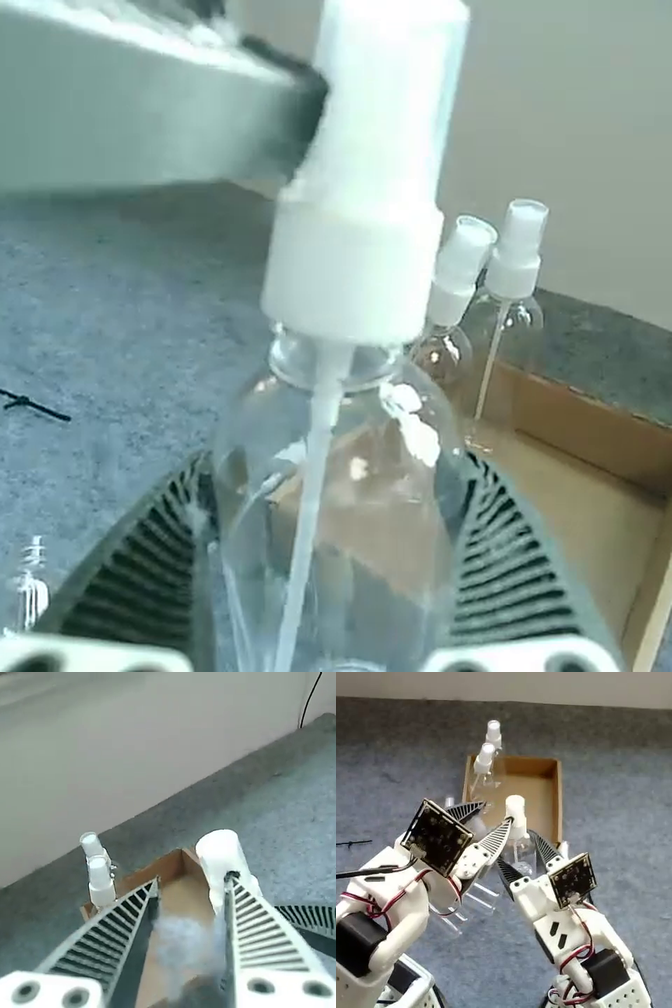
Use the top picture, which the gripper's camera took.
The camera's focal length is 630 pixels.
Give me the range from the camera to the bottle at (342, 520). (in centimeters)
Roughly 9.6 cm.
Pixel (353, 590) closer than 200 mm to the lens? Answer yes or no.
yes
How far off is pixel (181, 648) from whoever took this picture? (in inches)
The depth is 3.1 in.
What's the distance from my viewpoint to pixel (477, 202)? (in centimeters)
Maybe 48.7 cm.
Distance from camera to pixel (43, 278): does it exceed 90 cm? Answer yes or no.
no
